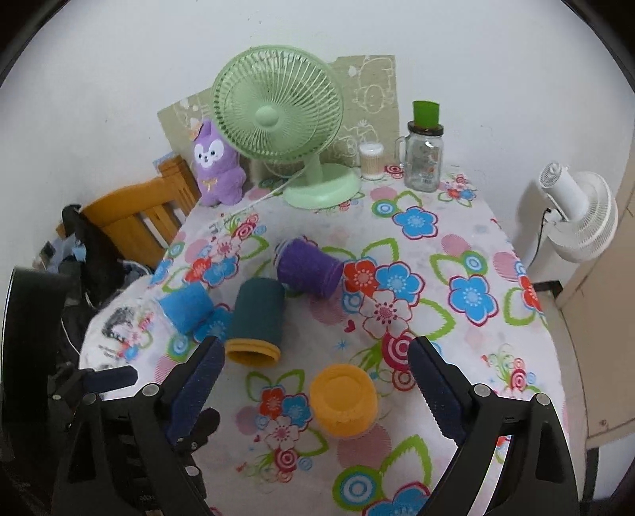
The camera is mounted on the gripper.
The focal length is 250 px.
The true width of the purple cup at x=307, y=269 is 0.088 m.
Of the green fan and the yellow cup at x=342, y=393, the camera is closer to the yellow cup.
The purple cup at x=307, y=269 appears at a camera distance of 0.310 m.
